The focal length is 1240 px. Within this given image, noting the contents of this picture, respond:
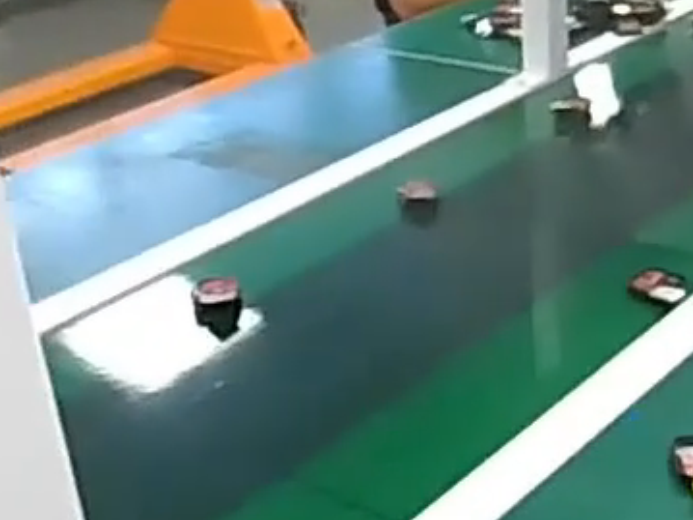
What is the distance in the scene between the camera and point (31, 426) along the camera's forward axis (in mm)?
458

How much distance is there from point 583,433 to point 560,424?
0.060ft

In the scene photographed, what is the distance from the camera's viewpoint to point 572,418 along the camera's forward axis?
0.78 metres

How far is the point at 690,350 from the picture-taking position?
0.82 m

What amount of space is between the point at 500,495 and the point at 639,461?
87 mm

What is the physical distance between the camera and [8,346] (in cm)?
44.5

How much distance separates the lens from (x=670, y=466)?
721mm

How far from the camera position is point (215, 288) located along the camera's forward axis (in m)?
1.00

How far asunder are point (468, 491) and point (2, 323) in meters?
0.37

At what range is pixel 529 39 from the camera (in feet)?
4.45

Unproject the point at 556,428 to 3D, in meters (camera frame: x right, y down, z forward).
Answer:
(0.133, 0.106, 0.775)

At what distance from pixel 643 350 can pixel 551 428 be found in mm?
100

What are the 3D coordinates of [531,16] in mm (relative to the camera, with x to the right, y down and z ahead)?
(203, -266, 1342)

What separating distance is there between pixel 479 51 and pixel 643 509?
922 millimetres

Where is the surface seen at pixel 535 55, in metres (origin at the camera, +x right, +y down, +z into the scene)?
(0.209, -0.226, 1.357)

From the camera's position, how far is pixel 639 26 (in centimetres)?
149.1

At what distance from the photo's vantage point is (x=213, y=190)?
1.28 m
